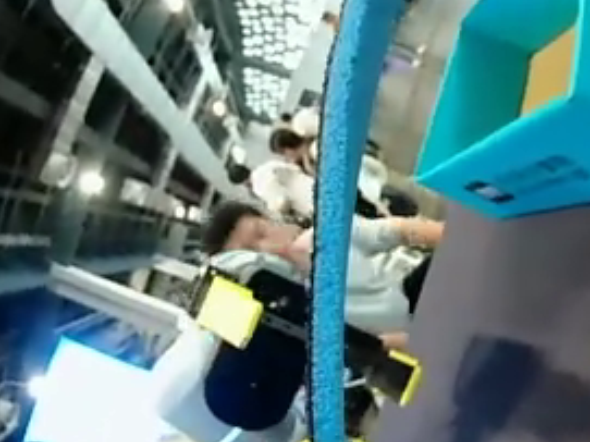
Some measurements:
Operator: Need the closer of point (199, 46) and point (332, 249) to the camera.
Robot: point (332, 249)
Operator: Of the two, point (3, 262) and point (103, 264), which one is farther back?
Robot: point (103, 264)
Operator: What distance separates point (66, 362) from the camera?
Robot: 1.71 m
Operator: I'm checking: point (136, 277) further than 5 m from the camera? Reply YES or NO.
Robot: YES
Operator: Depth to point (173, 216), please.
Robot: 7.56 m
